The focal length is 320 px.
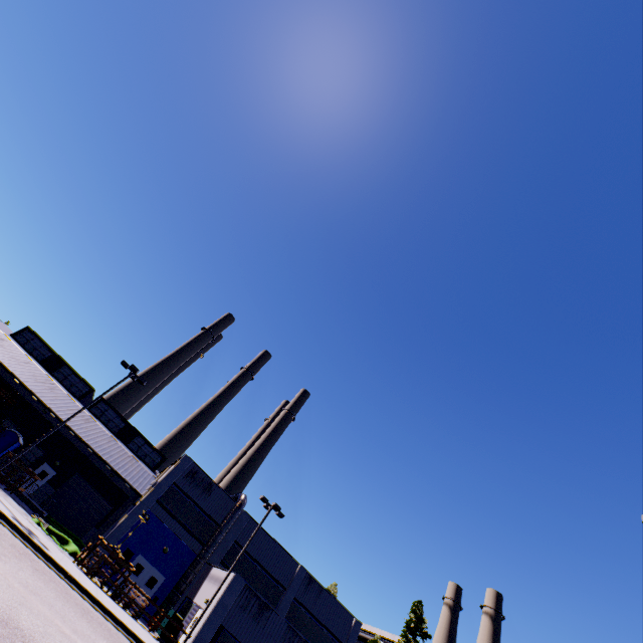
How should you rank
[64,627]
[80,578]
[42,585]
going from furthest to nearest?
[80,578] > [42,585] > [64,627]

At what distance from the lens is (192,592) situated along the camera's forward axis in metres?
26.4

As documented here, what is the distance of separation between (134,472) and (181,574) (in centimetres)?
1043

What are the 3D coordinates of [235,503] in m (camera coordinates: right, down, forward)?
(-8.33, 17.69, 31.19)

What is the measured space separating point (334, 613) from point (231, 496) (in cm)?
1520

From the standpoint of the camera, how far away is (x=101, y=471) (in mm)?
33438

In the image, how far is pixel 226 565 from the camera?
29.3 m

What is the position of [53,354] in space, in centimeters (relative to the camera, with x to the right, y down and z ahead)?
(-3196, 390, 3838)

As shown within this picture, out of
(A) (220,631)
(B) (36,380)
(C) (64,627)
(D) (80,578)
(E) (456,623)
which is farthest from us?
(E) (456,623)

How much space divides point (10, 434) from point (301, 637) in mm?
28413

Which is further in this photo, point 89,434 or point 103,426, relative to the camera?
point 103,426

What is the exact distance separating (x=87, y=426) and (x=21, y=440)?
5.10 meters

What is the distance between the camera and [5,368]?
1121 inches

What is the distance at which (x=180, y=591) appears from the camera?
2595 centimetres

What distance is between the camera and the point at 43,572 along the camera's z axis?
13.6 m

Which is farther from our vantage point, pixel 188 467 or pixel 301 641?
pixel 188 467

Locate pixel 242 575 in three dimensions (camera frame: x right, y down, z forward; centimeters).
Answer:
(-729, 2345, 2972)

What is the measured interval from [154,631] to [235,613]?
6.42 m

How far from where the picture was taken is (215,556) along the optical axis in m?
29.0

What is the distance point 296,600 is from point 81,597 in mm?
22691

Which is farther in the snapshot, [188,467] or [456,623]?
[456,623]

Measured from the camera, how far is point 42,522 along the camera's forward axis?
23.7 meters

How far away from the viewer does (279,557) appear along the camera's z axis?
104 ft
